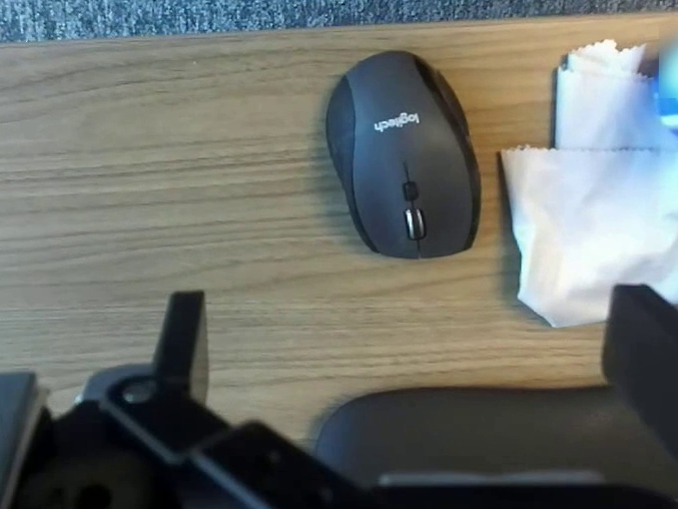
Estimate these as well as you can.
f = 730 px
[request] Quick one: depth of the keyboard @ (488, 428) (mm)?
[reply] It's 403 millimetres away.
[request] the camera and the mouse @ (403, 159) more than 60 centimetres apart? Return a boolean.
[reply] False
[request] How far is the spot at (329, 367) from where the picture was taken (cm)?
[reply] The spot at (329, 367) sits about 41.3 centimetres away.
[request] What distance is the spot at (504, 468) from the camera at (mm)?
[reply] Roughly 402 millimetres from the viewpoint.
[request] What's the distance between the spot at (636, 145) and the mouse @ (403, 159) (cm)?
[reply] About 12.1 centimetres apart.
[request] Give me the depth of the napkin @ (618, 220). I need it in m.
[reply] The napkin @ (618, 220) sits about 0.381 metres away.
